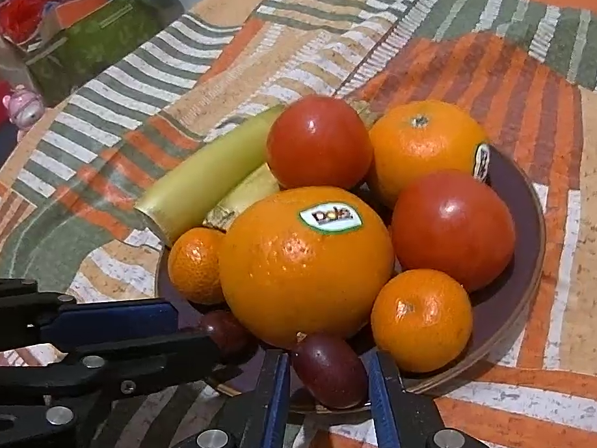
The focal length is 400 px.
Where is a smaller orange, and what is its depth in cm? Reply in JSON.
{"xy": [194, 274], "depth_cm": 17.2}
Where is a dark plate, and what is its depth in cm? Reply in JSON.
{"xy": [501, 307], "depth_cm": 14.0}
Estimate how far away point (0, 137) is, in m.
0.728
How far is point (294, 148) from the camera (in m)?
0.162
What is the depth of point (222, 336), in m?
0.151
